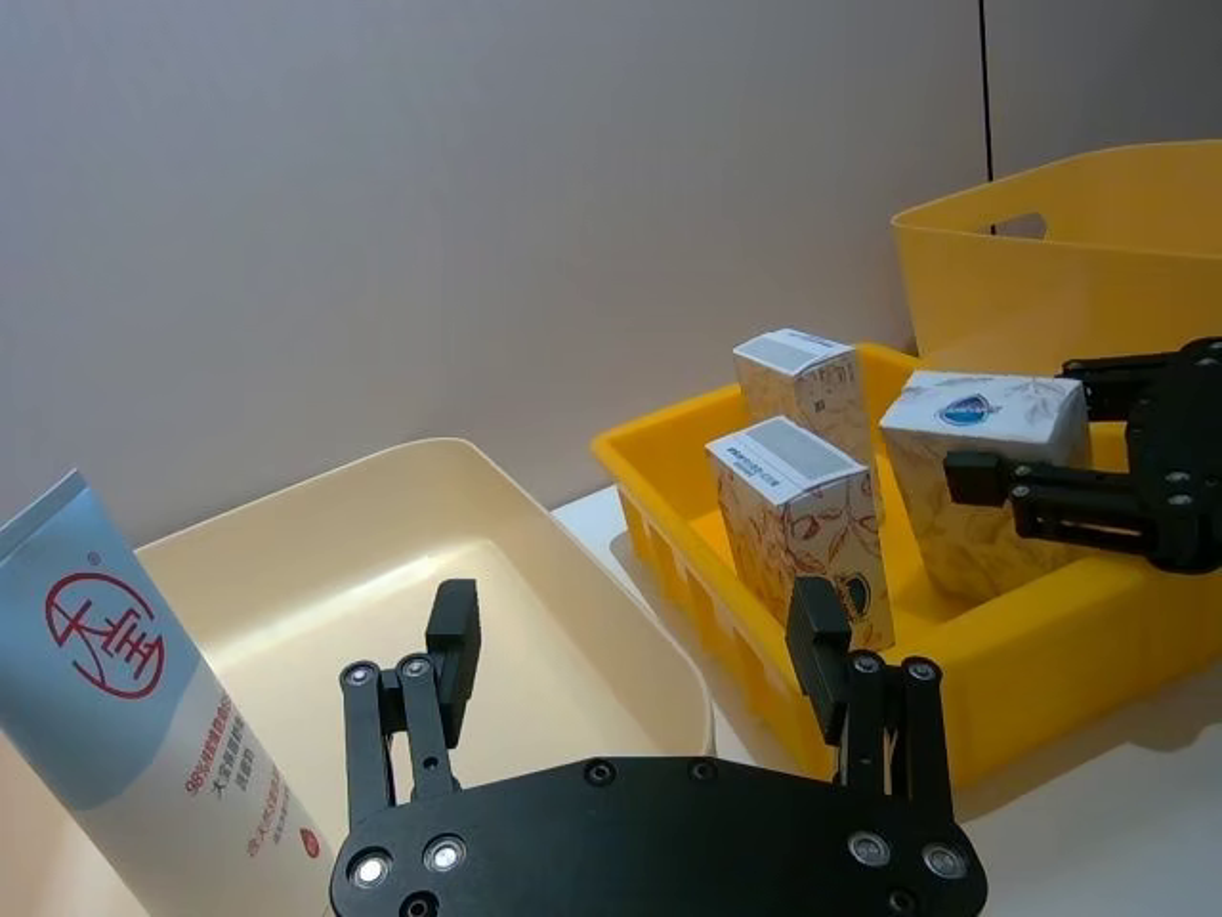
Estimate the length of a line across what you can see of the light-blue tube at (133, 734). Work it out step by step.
Real span ≈ 5.3 cm
Edges: (50, 791), (217, 679)
Span in pixels = √((217 − 50)² + (791 − 679)²) = 201 px
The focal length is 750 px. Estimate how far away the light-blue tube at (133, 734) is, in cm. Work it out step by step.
Distance from the camera = focal length × real span / span in pixels = 750 × 5.3 / 201 = 19.8 cm
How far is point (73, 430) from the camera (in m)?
0.40
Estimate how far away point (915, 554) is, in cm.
36.5
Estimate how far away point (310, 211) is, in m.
0.41
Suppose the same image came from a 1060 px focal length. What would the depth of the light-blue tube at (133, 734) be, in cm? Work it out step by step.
Distance from the camera = focal length × real span / span in pixels = 1060 × 5.3 / 201 = 28.0 cm
